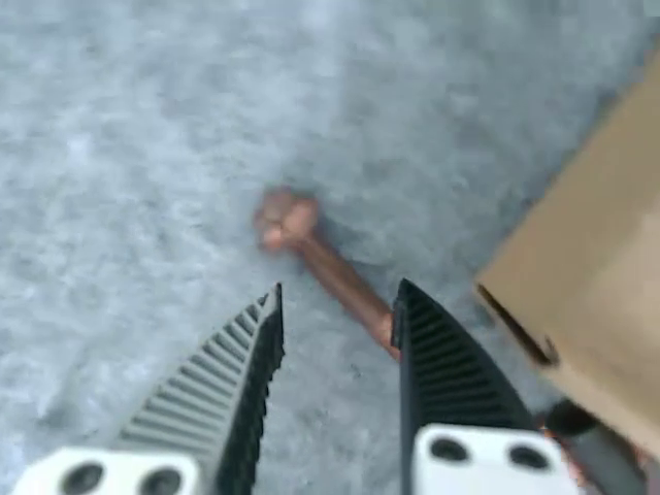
[request] From where this photo was taken, how far away is pixel 259,198 in m? Round it. Number only.
[reply] 0.14
[request] What's nearer the camera in this picture, pixel 230,338 or pixel 213,441?
[reply] pixel 213,441
[request] For this image, determine the depth of pixel 403,138. I need it in m. Round it. Number only.
[reply] 0.14
